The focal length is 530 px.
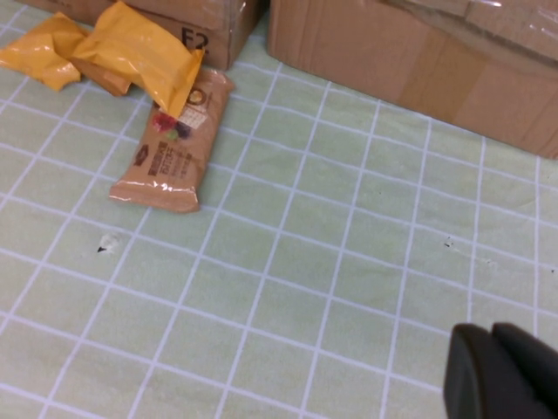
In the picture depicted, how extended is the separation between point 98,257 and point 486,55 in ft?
1.089

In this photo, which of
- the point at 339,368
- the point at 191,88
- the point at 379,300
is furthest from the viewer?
the point at 191,88

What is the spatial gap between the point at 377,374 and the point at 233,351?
3.83 inches

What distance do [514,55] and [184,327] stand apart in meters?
0.319

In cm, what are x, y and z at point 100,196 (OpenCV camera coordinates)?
(-13.2, -1.9, 39.8)

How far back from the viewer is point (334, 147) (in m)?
0.458

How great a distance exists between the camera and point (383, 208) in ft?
1.404

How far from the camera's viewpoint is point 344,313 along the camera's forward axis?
37.3cm

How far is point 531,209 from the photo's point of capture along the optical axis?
17.62 inches

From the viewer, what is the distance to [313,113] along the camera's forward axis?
0.476 m

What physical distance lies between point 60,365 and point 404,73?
0.354 m

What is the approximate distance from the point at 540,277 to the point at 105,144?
0.356 meters

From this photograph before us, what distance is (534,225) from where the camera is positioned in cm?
43.8

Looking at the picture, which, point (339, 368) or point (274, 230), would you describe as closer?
point (339, 368)

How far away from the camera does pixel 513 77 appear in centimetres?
42.6

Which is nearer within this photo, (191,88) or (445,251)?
(445,251)

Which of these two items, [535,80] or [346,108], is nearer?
[535,80]

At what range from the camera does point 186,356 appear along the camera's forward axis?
0.342 metres

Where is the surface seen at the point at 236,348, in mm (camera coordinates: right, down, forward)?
(-27, 84, 349)

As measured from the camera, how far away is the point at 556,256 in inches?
16.72

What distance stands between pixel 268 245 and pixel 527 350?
29.9cm

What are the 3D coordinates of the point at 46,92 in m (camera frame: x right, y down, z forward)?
(-0.193, -0.108, 0.446)

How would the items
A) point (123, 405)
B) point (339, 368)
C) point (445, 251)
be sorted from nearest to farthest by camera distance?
point (123, 405) < point (339, 368) < point (445, 251)
